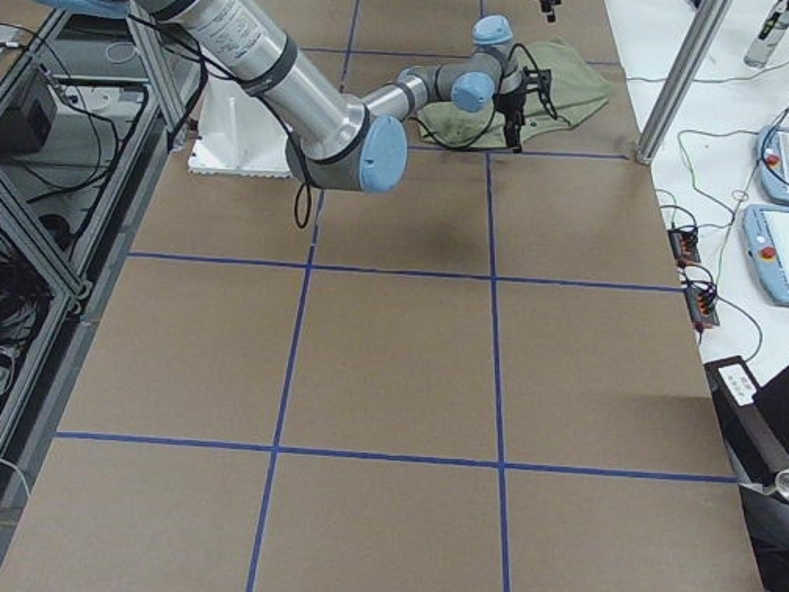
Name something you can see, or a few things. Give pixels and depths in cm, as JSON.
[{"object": "clear spray bottle", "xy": [772, 30], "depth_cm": 176.7}]
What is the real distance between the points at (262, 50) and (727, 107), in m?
1.579
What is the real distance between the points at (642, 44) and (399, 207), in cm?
118.1
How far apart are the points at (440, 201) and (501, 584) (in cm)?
81.5
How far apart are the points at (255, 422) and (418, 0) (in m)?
1.477
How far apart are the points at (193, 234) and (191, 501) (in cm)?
59.5
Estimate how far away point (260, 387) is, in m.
1.091
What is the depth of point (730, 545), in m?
0.932
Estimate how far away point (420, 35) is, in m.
1.772
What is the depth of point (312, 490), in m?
0.980
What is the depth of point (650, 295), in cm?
121.1
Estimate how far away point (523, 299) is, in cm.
121.2
